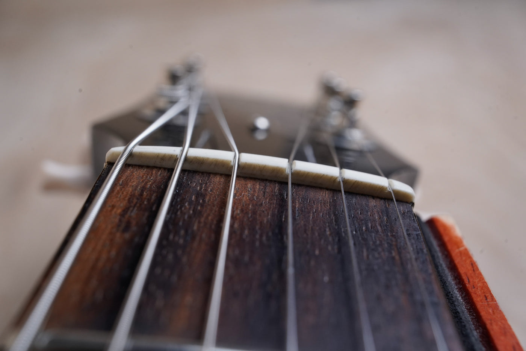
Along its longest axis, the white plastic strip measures 42 millimetres.
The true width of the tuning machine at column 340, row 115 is 13 millimetres.
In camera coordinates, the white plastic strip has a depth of 67 millimetres.
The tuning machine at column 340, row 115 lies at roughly 116 millimetres from the camera.
